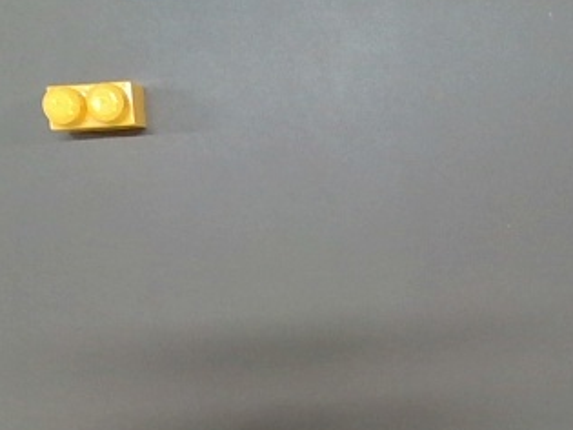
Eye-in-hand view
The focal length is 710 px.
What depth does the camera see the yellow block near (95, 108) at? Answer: 20 in.
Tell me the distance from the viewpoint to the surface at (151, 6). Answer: 22 in.
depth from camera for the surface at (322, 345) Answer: 22 in.
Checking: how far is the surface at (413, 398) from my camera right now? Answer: 22 in.
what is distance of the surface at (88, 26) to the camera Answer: 22 in.
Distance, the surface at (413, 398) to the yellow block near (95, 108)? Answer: 13 in.
